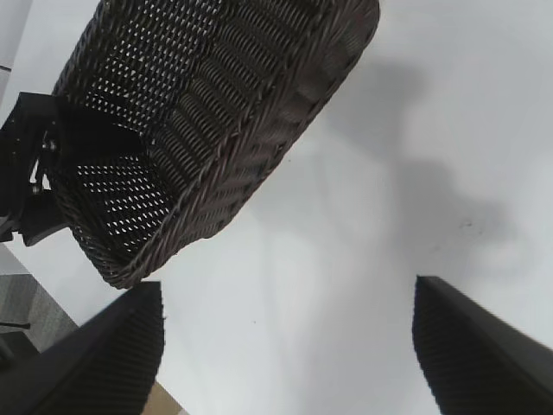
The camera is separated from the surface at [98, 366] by 8.3 cm.
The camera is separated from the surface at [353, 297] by 31.0 cm.
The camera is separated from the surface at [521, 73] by 28.2 cm.
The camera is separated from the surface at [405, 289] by 29.3 cm.
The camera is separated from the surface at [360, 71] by 33.7 cm.
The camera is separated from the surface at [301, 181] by 34.7 cm.
